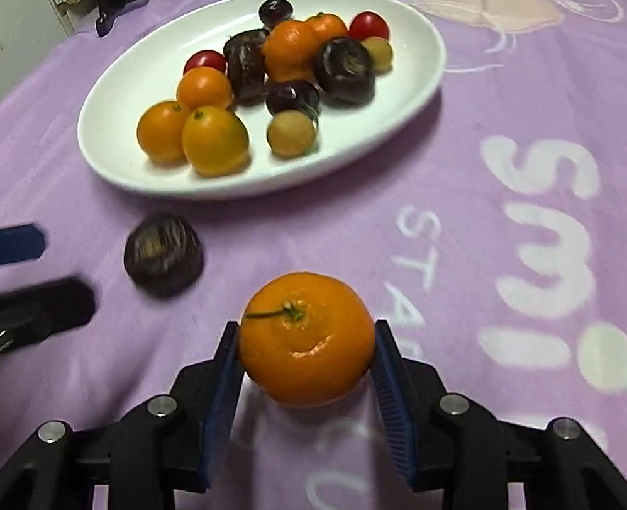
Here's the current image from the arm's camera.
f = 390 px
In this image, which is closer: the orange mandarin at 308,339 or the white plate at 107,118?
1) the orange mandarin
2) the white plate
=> 1
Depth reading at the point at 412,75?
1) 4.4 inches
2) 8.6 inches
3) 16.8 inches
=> 2
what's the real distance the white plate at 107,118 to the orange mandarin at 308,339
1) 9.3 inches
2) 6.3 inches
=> 1
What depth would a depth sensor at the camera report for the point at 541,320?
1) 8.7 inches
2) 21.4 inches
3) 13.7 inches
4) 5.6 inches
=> 4
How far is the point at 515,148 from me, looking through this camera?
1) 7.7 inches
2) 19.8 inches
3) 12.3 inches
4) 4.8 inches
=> 1
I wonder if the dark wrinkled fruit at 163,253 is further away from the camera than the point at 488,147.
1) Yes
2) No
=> 2
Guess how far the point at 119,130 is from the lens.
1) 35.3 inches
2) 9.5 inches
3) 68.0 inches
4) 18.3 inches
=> 2
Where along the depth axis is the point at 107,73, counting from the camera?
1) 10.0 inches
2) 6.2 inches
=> 1
